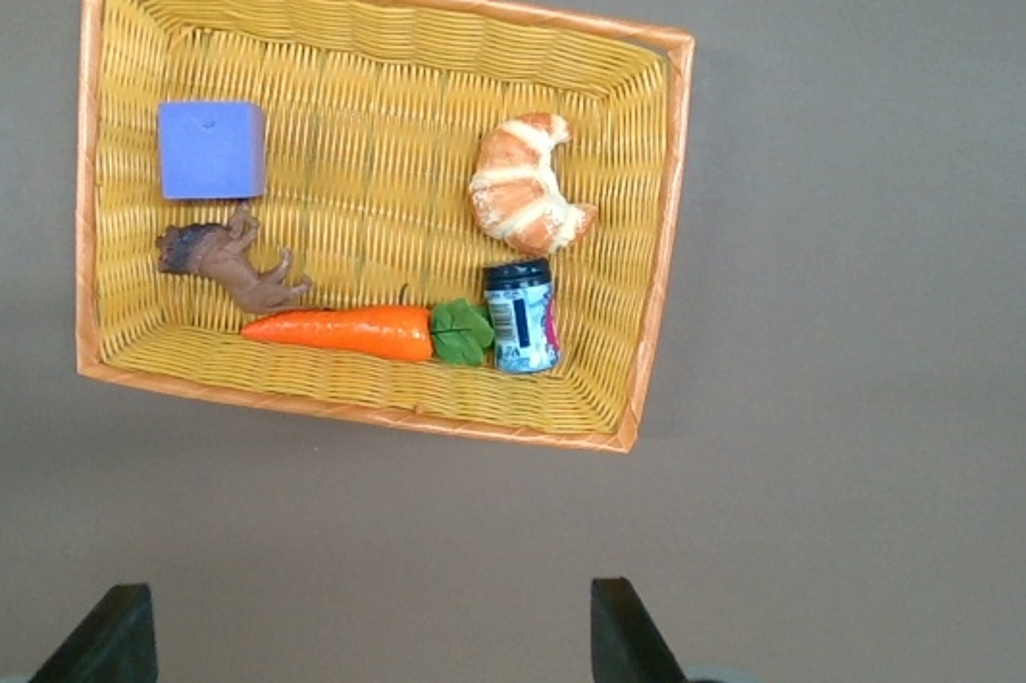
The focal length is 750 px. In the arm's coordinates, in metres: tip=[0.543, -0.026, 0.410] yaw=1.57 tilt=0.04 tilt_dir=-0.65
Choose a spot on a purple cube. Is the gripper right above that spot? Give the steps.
Purple cube: pixel (212, 143)
Where the gripper would land: (417, 326)
Gap right in the image ≈ -0.130 m
Gap up in the image ≈ 0.127 m
Image right, in the arm's axes = (cos(yaw), sin(yaw)) = (cos(1.57), sin(1.57)) = (0.001, 1.000)
Image up, in the arm's axes = (-sin(yaw), cos(yaw)) = (-1.000, 0.001)
Move = gap right × image right + gap up × image up = -0.130 × (0.001, 1.000) + 0.127 × (-1.000, 0.001) = (-0.127, -0.130) m
Target = tip + move = (0.543, -0.026) + (-0.127, -0.130) = (0.416, -0.156) m
Distance to move = √((-0.127)² + (-0.130)²) = 0.182 m
Lined up (within 0.02 m)? 0.182 ≥ 0.02, so no
